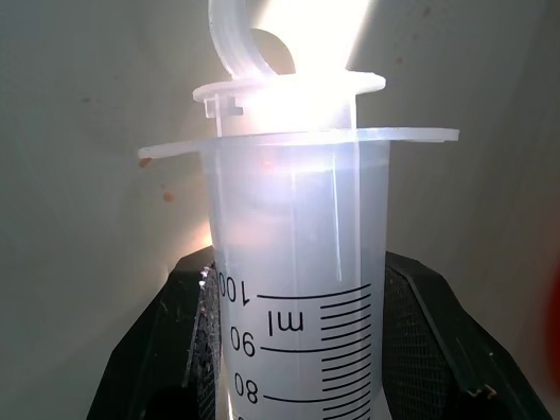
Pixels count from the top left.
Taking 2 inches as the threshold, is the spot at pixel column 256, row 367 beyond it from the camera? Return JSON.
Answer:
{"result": true}
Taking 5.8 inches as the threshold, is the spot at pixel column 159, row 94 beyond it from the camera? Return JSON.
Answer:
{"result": false}
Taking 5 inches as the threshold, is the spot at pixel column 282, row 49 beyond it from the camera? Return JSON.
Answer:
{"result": false}
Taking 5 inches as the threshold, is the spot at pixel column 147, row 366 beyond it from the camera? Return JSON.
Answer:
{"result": false}
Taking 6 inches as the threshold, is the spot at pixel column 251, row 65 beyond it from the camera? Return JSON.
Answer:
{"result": false}
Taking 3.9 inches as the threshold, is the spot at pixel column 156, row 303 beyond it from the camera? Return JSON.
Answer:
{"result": false}
